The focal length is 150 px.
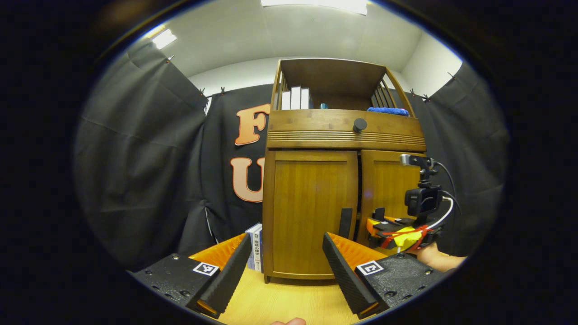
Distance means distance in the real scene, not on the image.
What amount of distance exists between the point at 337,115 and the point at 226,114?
34.14 inches

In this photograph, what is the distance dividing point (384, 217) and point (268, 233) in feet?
1.107

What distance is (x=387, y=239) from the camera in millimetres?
173

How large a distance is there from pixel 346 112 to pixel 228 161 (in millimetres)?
791

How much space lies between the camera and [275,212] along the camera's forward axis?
0.393 m

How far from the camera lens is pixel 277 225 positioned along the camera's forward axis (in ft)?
1.272

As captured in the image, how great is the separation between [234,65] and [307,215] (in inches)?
87.41

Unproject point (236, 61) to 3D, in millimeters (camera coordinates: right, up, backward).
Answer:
(-803, 1867, -1622)

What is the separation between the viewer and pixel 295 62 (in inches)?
22.84

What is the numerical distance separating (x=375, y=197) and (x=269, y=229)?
0.320 meters

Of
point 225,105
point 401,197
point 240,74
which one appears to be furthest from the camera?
point 240,74

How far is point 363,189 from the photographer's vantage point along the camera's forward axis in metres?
0.355

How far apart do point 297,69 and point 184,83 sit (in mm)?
802

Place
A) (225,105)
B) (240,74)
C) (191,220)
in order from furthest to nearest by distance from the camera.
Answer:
(240,74) > (225,105) > (191,220)

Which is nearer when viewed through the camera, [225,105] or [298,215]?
[298,215]

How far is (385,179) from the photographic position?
0.334 meters

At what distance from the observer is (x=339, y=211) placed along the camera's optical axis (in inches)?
14.52

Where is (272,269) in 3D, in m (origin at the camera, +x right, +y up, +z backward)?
(-0.050, -0.406, -0.373)

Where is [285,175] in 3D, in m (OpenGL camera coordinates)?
(-0.007, -0.035, -0.407)

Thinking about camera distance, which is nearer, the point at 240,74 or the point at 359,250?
the point at 359,250

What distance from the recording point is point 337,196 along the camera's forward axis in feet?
1.233

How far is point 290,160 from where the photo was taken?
41.2 cm

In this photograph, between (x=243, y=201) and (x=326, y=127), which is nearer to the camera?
(x=326, y=127)
